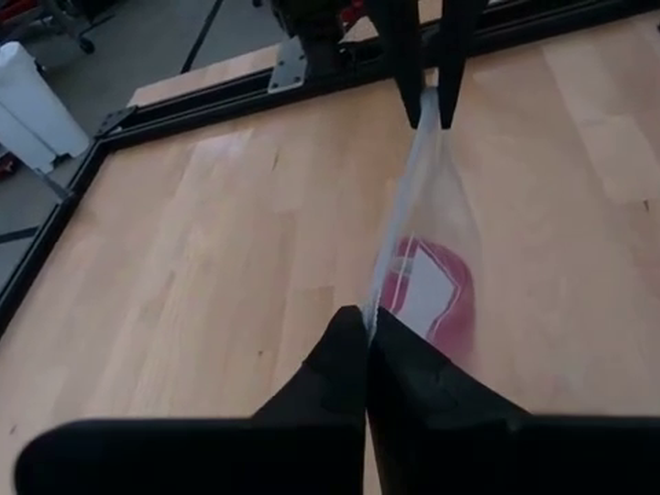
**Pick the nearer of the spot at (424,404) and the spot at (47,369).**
The spot at (424,404)

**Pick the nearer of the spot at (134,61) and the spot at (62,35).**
The spot at (134,61)

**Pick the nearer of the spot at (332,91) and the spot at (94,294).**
The spot at (94,294)

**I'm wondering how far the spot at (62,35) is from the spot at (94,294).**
About 446.4 cm

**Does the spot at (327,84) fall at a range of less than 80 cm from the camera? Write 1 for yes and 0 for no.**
1

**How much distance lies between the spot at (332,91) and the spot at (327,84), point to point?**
About 1.1 cm

